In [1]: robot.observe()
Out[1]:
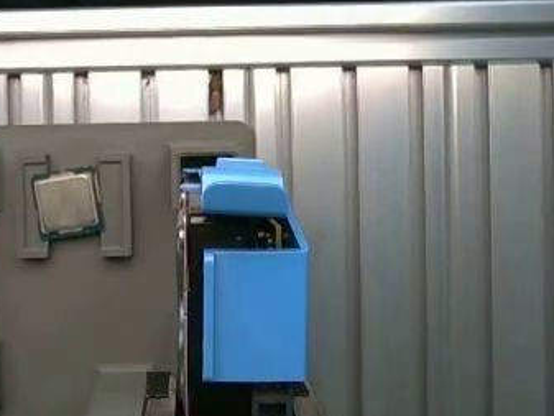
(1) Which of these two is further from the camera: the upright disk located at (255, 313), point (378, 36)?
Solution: point (378, 36)
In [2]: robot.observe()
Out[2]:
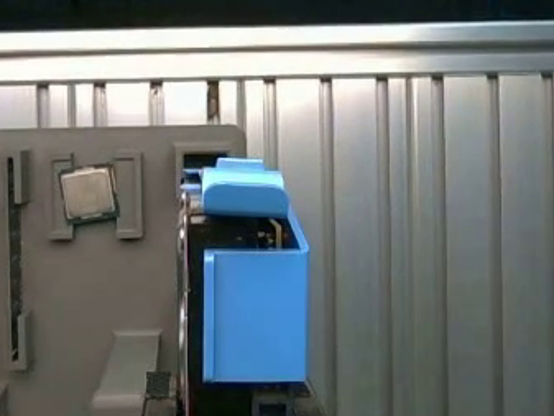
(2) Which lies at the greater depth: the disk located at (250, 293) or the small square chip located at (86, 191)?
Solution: the small square chip
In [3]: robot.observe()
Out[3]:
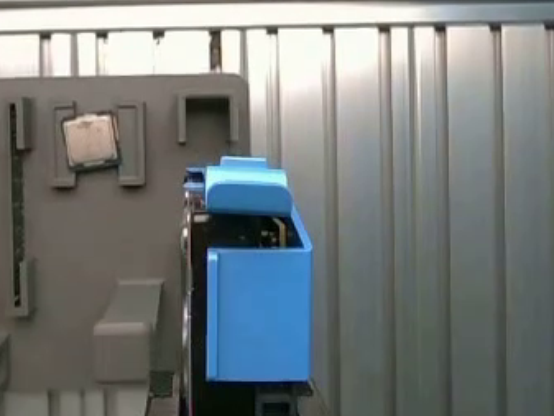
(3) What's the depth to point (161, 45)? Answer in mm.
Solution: 443 mm
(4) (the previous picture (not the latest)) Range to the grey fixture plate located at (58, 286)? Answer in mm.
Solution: 440 mm
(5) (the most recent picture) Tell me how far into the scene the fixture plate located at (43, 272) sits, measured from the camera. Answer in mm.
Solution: 438 mm
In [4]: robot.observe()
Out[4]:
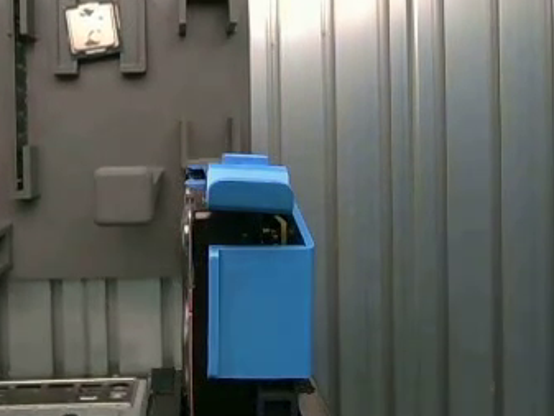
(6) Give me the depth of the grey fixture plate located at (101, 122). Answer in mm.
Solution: 441 mm
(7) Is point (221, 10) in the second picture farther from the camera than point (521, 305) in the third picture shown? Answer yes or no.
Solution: yes
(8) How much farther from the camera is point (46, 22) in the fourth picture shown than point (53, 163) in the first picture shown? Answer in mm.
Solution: 68 mm
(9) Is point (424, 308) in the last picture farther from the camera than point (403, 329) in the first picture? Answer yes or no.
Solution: yes
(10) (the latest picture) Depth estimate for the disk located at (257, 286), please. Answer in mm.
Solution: 120 mm
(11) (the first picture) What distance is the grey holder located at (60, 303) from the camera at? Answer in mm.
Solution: 371 mm
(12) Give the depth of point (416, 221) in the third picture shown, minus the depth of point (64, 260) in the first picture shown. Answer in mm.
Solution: 110 mm
